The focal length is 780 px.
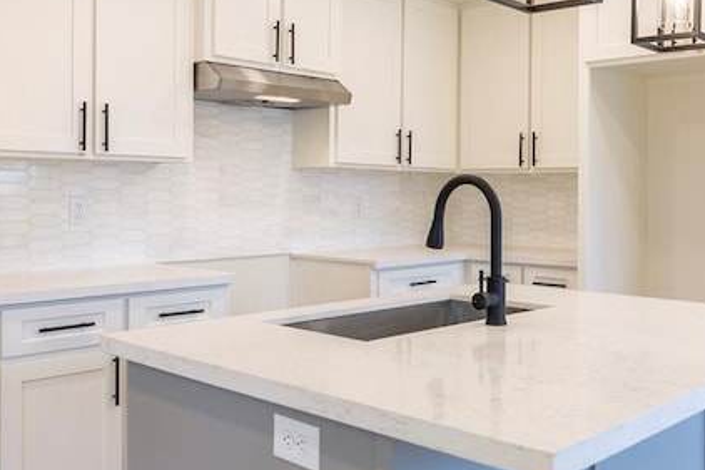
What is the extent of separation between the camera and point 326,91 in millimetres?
3696

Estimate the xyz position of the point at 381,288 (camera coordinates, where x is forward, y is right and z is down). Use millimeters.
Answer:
(3819, 145, 259)

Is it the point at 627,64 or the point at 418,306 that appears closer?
the point at 418,306

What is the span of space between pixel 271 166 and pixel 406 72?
0.93m

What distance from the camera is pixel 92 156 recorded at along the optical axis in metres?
3.09

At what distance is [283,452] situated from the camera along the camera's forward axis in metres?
1.42

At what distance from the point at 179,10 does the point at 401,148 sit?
1469mm

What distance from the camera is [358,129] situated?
4071mm

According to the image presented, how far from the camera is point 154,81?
325 cm

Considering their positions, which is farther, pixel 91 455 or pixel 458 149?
pixel 458 149

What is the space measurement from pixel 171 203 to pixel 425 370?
2.48 m

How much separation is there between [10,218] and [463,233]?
2648 millimetres

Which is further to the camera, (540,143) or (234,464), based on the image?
(540,143)

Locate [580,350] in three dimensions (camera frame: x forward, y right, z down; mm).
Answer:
(1598, 473, 240)

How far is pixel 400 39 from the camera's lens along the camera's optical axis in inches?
168

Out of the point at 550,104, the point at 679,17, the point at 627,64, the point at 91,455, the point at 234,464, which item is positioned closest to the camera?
the point at 234,464

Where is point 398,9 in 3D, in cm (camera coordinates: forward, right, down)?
(425, 25, -124)

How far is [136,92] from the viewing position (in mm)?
3203

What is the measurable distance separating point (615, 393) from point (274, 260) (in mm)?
2951

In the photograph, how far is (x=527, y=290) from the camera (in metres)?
2.51

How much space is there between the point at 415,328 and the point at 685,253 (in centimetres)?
231

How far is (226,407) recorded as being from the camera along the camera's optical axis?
1.57 meters

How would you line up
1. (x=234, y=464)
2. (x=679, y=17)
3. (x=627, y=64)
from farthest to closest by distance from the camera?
(x=627, y=64) → (x=679, y=17) → (x=234, y=464)
